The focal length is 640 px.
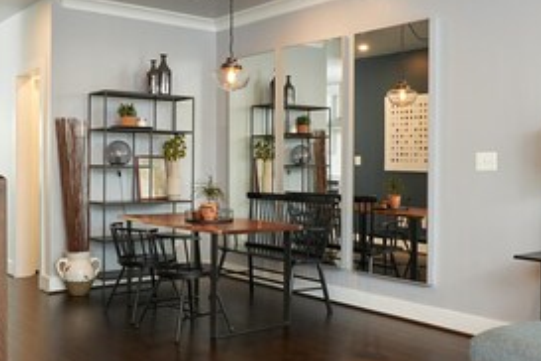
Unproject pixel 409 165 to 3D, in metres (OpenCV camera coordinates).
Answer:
(1.06, -0.12, 4.85)

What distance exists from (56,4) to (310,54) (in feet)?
7.80

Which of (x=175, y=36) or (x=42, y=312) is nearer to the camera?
(x=42, y=312)

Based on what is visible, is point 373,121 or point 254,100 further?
point 254,100

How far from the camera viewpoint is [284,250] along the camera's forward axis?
502 centimetres

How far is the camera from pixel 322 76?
5.63 metres

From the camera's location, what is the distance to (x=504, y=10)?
4295 mm

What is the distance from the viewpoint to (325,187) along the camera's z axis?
18.5 feet

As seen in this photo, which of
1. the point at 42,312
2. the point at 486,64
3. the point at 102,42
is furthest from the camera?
the point at 102,42

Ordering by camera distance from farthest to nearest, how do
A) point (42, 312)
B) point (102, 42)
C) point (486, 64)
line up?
point (102, 42) > point (42, 312) > point (486, 64)

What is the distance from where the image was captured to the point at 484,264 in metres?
4.40

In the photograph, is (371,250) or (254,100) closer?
(371,250)

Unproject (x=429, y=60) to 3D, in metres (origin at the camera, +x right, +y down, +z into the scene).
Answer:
(1.18, -0.89, 4.72)

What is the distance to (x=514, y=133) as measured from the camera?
424 cm

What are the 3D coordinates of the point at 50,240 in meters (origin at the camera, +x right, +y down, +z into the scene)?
(-2.04, 0.56, 5.98)

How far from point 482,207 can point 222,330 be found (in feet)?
6.64

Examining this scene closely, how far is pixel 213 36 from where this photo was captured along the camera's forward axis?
691 cm

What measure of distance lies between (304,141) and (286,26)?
3.72ft

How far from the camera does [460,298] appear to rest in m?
4.55

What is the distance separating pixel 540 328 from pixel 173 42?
492cm

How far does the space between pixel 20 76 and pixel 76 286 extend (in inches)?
92.5

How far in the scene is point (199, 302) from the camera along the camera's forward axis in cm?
539

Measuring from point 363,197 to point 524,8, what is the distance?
6.26ft
